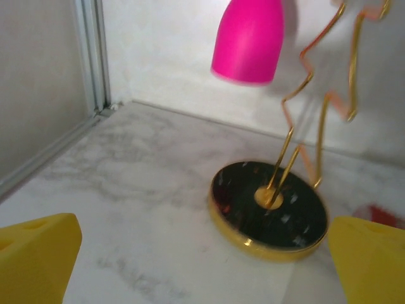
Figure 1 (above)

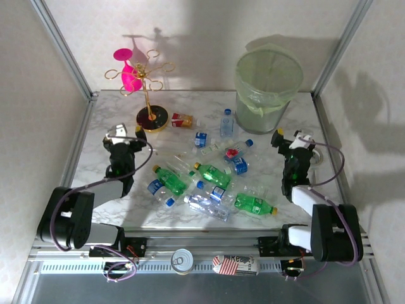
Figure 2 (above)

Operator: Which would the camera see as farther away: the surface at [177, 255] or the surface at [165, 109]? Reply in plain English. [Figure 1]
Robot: Of the two, the surface at [177, 255] and the surface at [165, 109], the farther is the surface at [165, 109].
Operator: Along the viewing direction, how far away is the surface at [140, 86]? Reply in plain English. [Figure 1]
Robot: The surface at [140, 86] sits 508 millimetres from the camera.
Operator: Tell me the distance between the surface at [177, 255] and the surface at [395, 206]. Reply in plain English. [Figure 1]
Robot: A string stretched from the surface at [177, 255] to the surface at [395, 206] would measure 334 millimetres.
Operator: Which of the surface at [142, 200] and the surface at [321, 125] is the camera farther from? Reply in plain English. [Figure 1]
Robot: Between the surface at [142, 200] and the surface at [321, 125], the one lying at greater depth is the surface at [142, 200].
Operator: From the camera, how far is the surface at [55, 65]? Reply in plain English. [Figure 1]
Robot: From the look of it, the surface at [55, 65] is 406 millimetres from the camera.
